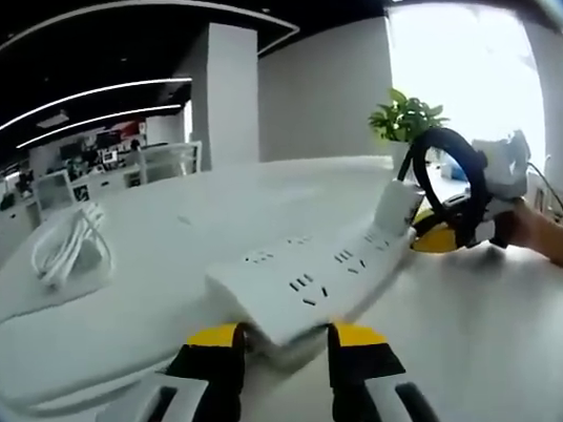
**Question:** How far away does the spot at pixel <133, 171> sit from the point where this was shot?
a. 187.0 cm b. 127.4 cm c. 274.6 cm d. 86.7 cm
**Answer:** a

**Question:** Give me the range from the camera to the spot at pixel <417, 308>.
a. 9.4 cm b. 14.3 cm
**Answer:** b

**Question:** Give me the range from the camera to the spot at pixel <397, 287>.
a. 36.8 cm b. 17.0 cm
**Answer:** b

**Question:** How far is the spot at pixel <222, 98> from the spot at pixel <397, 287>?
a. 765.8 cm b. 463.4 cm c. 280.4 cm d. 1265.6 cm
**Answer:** c

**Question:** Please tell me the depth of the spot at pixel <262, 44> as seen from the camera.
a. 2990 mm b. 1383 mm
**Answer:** a

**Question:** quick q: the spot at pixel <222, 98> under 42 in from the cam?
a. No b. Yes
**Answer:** a

